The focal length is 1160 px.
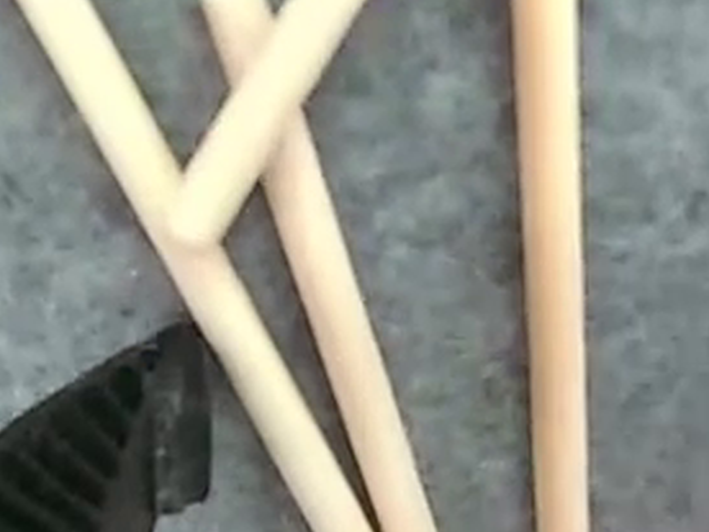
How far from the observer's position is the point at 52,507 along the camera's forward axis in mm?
100

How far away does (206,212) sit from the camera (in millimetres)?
111

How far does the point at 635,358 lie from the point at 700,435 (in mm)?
12

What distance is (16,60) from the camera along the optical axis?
0.355 ft

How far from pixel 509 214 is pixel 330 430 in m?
0.03

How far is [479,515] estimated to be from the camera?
13.3 centimetres

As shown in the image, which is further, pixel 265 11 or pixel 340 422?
pixel 340 422

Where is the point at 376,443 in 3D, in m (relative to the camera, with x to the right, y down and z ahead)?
(0.002, 0.019, 0.127)

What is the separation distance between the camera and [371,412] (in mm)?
125

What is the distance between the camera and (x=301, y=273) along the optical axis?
4.64 inches

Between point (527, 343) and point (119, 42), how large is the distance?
5.2 cm

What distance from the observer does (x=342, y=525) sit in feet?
0.43

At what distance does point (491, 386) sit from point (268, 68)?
44 mm

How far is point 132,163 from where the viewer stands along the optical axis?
0.11 metres

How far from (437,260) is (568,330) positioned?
0.01m

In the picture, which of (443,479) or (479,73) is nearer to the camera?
(479,73)

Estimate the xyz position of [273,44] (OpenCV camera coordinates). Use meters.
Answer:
(-0.007, -0.020, 0.103)

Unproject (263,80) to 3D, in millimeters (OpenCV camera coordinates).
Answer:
(-8, -17, 104)

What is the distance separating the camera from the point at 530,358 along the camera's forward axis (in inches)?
4.90
